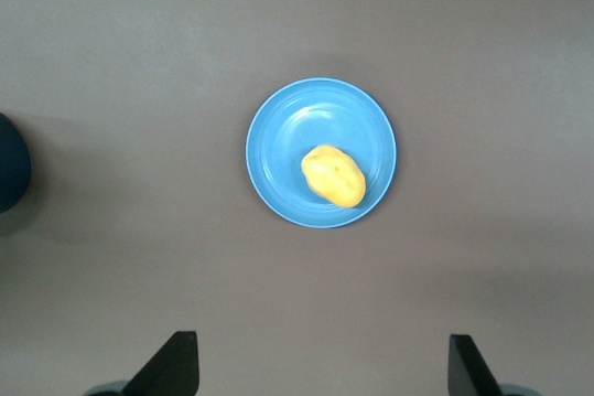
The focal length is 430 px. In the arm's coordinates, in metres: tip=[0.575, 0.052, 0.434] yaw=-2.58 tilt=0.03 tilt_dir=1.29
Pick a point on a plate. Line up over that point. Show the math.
Plate: pixel (314, 111)
Where the gripper would land: (351, 192)
Gap right in the image ≈ -0.049 m
Gap up in the image ≈ 0.105 m
Image right, in the arm's axes = (cos(yaw), sin(yaw)) = (cos(-2.58), sin(-2.58)) = (-0.846, -0.533)
Image up, in the arm's axes = (-sin(yaw), cos(yaw)) = (0.533, -0.846)
Move = gap right × image right + gap up × image up = -0.049 × (-0.846, -0.533) + 0.105 × (0.533, -0.846) = (0.097, -0.063) m
Target = tip + move = (0.575, 0.052) + (0.097, -0.063) = (0.672, -0.011) m
Distance to move = √(0.097² + (-0.063)²) = 0.116 m
Already lined up (within 0.02 m)? 0.116 ≥ 0.02, so no
